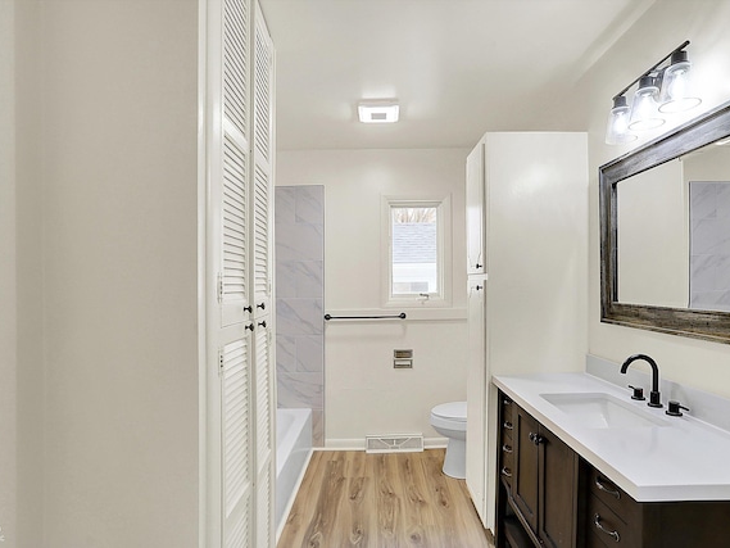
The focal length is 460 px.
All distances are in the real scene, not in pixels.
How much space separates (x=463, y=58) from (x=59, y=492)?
7.44 feet

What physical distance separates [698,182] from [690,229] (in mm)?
162

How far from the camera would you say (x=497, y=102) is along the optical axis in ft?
9.02

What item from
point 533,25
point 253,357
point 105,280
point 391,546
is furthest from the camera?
point 391,546

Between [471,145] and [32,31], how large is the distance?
3086 millimetres

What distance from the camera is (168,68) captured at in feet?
3.47

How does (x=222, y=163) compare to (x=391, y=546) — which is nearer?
(x=222, y=163)

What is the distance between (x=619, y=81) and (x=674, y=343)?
1.21 metres

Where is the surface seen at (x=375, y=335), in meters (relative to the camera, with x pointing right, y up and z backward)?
(0.09, -0.50, -3.69)

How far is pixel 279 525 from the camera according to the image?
7.95ft

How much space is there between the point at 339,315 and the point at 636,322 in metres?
2.24

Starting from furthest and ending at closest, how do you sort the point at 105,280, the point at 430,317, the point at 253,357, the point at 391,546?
1. the point at 430,317
2. the point at 391,546
3. the point at 253,357
4. the point at 105,280

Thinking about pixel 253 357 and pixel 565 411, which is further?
pixel 565 411

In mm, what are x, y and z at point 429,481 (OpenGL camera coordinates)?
(433, -1396, -3050)

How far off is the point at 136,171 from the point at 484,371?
1.90m

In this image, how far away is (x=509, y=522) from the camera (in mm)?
2241

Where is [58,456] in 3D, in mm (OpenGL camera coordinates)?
(-712, -423, -1074)

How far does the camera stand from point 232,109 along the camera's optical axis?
52.9 inches

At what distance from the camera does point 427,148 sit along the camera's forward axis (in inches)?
145

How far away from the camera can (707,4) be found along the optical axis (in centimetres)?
152

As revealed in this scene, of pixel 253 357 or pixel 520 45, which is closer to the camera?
pixel 253 357

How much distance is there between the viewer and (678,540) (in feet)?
3.51

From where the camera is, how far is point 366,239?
370 cm
